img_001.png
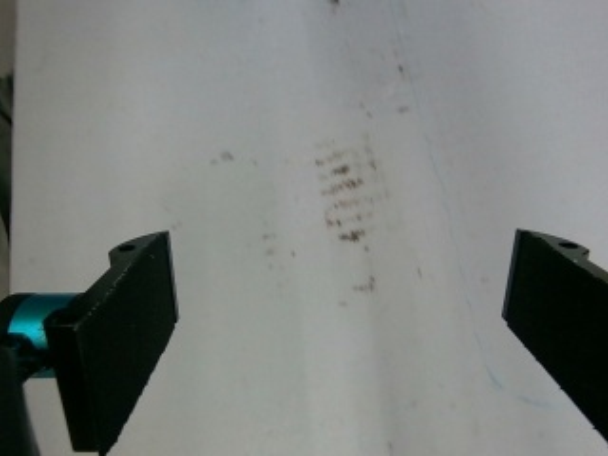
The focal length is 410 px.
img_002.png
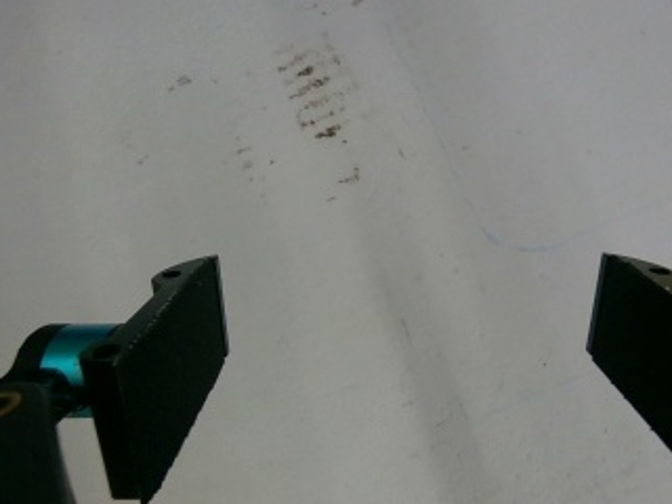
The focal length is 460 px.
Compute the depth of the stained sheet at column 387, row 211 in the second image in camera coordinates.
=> It's about 10.8 in away.
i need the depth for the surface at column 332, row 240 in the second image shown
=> It's roughly 10.8 in from the lens.
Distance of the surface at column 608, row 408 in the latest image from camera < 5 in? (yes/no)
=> No.
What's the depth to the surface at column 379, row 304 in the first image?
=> Approximately 10.1 in.
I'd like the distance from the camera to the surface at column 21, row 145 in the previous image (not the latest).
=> That's 12.0 in.
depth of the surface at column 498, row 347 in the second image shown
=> It's roughly 9.9 in from the lens.
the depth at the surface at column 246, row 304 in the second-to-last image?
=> Roughly 10.4 in from the viewpoint.
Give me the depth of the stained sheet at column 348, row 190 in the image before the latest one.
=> That's 10.8 in.
